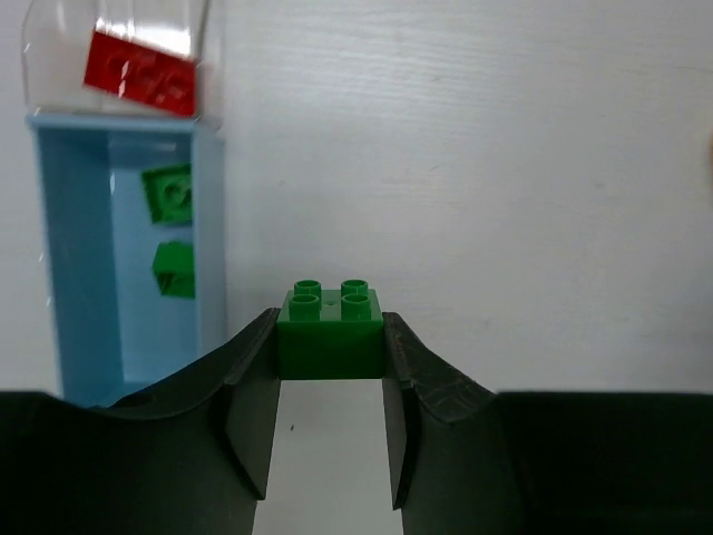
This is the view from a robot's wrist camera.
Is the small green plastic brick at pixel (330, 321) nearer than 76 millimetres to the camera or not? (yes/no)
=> no
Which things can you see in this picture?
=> Gripper, green bricks, red brick, blue box, clear container, pale tabletop
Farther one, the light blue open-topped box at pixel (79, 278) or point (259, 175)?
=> point (259, 175)
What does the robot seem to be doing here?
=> It seems to be picking up or moving a toy brick, perhaps to sort it into a container.
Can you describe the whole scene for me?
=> A dark two-fingered gripper holds a green toy brick above a pale tabletop. On the left, a light blue open box has two green pieces in it, and a clear container just beyond it holds a red brick. Most of the table to the right is empty.
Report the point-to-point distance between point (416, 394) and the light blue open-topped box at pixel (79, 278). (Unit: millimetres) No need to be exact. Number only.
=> 226
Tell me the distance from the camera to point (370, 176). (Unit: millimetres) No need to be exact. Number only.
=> 284
